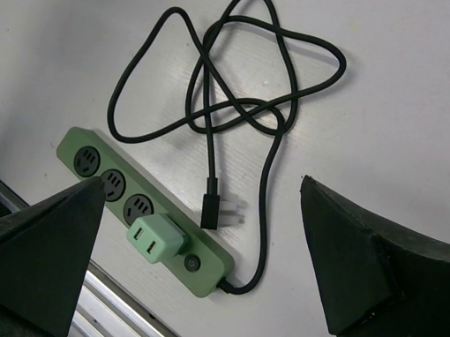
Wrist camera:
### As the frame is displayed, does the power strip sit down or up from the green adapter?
up

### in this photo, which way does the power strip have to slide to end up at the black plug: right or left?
right

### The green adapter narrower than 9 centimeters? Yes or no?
yes

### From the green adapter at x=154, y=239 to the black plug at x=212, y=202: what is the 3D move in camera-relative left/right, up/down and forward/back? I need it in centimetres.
right by 5.1 centimeters / up by 2.7 centimeters / forward by 3.6 centimeters

